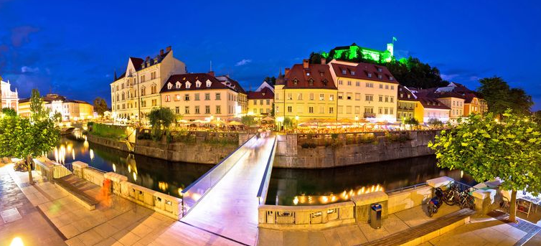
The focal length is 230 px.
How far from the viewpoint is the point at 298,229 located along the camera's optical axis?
771cm

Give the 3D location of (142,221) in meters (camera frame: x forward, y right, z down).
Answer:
(8.50, -4.76, 3.65)

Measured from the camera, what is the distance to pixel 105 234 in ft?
25.6

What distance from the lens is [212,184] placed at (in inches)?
418

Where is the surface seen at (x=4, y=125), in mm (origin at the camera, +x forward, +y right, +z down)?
(13479, -15776, 125)

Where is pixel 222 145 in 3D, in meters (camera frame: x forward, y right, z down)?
(30.41, -6.34, 2.94)

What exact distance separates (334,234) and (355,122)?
94.8 feet

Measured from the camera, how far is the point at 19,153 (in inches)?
501

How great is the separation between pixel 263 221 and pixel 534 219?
33.1 feet

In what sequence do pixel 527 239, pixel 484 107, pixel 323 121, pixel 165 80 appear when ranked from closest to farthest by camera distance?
pixel 527 239 < pixel 323 121 < pixel 165 80 < pixel 484 107

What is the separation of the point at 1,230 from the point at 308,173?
24235mm

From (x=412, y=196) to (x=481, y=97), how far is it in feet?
263

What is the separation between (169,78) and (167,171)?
26.7 meters

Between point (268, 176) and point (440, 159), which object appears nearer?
point (440, 159)

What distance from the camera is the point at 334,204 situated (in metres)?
7.87

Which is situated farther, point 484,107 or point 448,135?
point 484,107

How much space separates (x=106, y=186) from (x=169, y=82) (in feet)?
132

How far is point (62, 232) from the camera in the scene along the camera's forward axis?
26.1ft

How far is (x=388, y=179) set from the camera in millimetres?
26992

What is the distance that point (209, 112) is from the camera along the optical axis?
146ft

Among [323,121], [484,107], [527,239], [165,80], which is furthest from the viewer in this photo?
[484,107]

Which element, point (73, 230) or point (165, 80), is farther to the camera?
point (165, 80)

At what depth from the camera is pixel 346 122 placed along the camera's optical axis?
34018mm
